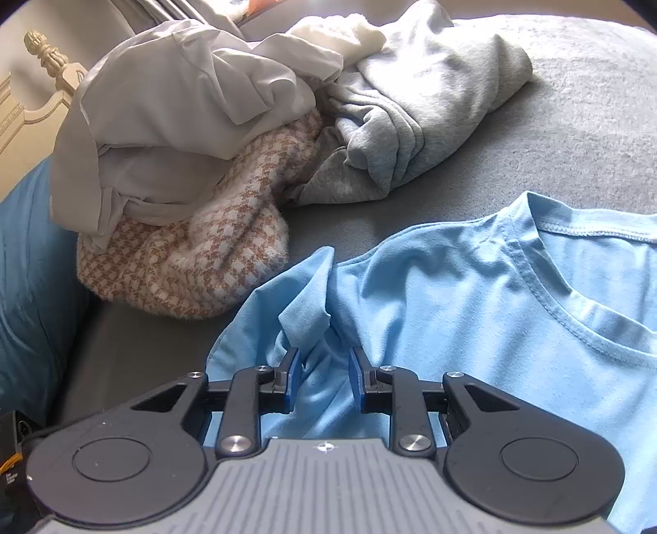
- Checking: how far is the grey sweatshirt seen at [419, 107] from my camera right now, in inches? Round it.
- Its depth is about 8 in.
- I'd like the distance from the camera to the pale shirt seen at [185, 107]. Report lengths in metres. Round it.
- The pale shirt seen at [185, 107] sits about 0.23 m away.
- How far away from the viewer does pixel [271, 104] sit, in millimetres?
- Depth: 240 mm.
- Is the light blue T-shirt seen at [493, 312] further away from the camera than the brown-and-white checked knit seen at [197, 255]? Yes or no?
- No
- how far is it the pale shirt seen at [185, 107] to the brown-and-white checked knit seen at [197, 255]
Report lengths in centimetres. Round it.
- 14 cm
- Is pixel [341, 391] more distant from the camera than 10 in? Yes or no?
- No
